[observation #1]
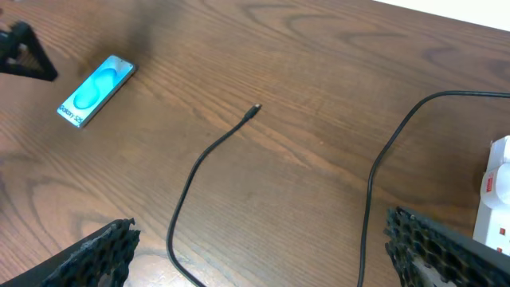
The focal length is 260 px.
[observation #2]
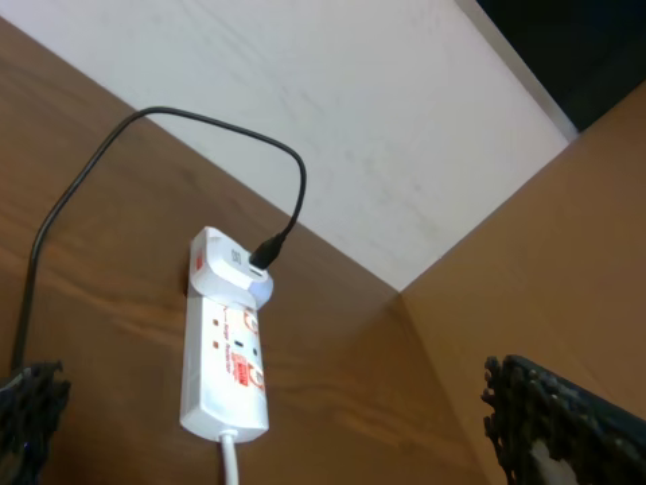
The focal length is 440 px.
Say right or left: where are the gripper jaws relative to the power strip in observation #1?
left
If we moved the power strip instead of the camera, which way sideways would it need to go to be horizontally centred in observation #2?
right
